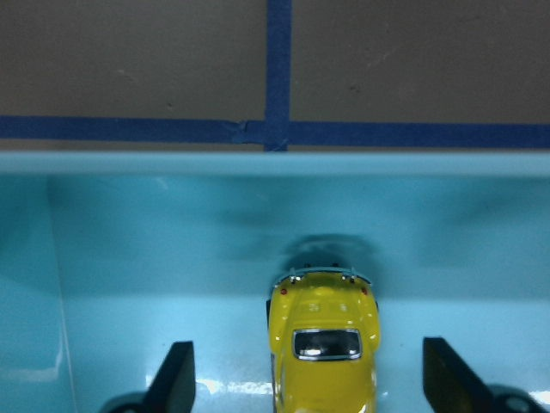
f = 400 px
What would it take, sideways and vertically, for the arm to point at the car? Answer: right 6 mm; up 18 mm
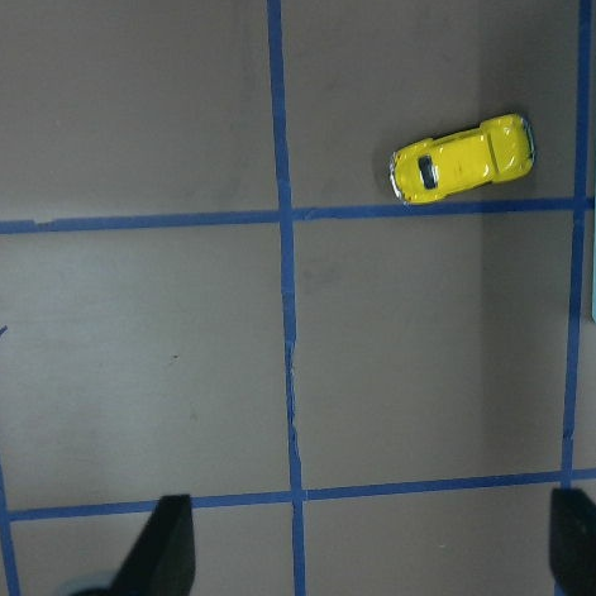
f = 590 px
What would it take, sideways and vertically, for the arm to point at the car? Answer: right 71 mm; up 118 mm
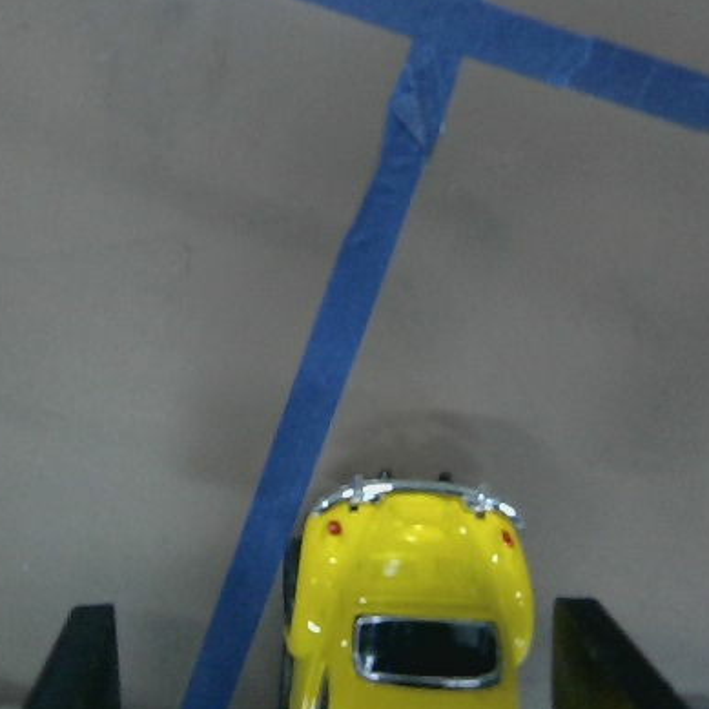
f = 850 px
What would it take, sideways and vertically, for the arm to point at the car? Answer: right 13 mm; up 12 mm
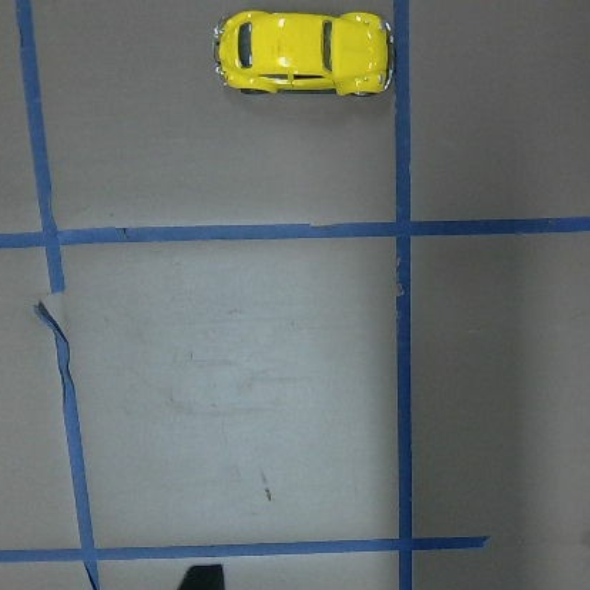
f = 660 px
What would it take, sideways and vertically, for the arm to point at the car? Answer: left 77 mm; up 208 mm
